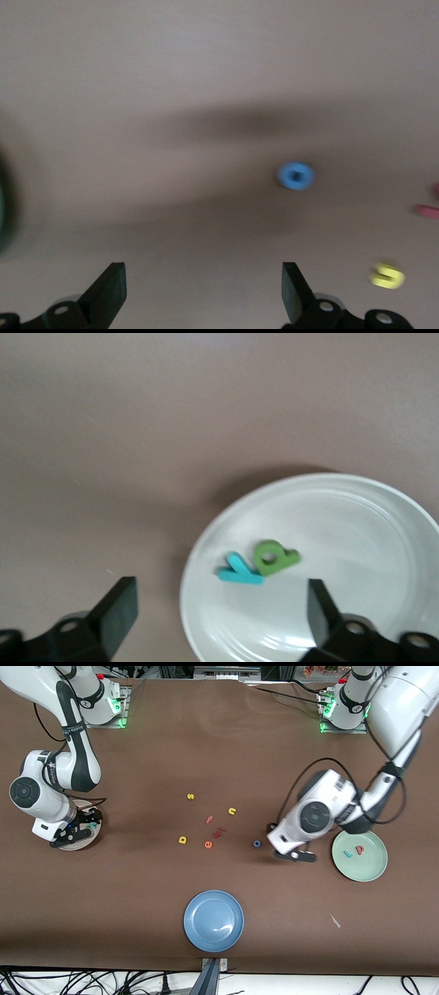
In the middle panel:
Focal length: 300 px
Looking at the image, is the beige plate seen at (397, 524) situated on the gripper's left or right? right
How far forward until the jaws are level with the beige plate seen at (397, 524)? 2.0 in
